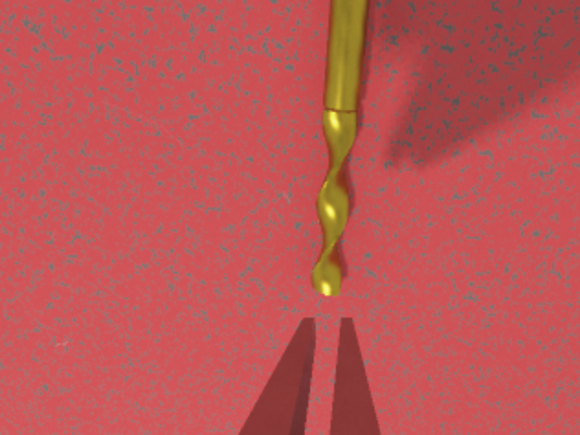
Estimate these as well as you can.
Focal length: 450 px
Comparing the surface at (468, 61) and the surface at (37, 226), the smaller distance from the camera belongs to the surface at (468, 61).
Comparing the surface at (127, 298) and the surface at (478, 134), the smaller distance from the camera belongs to the surface at (478, 134).
